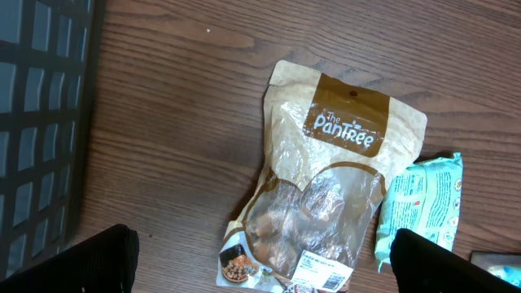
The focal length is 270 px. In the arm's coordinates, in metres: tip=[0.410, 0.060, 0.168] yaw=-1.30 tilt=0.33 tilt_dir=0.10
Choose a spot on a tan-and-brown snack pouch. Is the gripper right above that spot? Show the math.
Tan-and-brown snack pouch: pixel (344, 133)
Where the gripper would land: (250, 158)
Gap right in the image ≈ 0.082 m
Gap up in the image ≈ 0.028 m
Image right, in the arm's axes = (cos(yaw), sin(yaw)) = (cos(-1.30), sin(-1.30)) = (0.267, -0.964)
Image up, in the arm's axes = (-sin(yaw), cos(yaw)) = (0.964, 0.267)
Move = gap right × image right + gap up × image up = 0.082 × (0.267, -0.964) + 0.028 × (0.964, 0.267) = (0.049, -0.072) m
New position = tip + move = (0.410, 0.060) + (0.049, -0.072) = (0.459, -0.012) m
Length of the move = √(0.049² + (-0.072)²) = 0.087 m
Lined up (within 0.02 m)? 0.087 ≥ 0.02, so no
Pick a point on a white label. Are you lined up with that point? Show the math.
White label: pixel (321, 273)
Where the gripper would land: (250, 158)
Gap right in the image ≈ 0.066 m
Gap up in the image ≈ -0.105 m
Image right, in the arm's axes = (cos(yaw), sin(yaw)) = (cos(-1.30), sin(-1.30)) = (0.267, -0.964)
Image up, in the arm's axes = (-sin(yaw), cos(yaw)) = (0.964, 0.267)
Move = gap right × image right + gap up × image up = 0.066 × (0.267, -0.964) + (-0.105) × (0.964, 0.267) = (-0.084, -0.092) m
New position = tip + move = (0.410, 0.060) + (-0.084, -0.092) = (0.326, -0.032) m
Length of the move = √((-0.084)² + (-0.092)²) = 0.125 m
Lined up (within 0.02 m)? 0.125 ≥ 0.02, so no
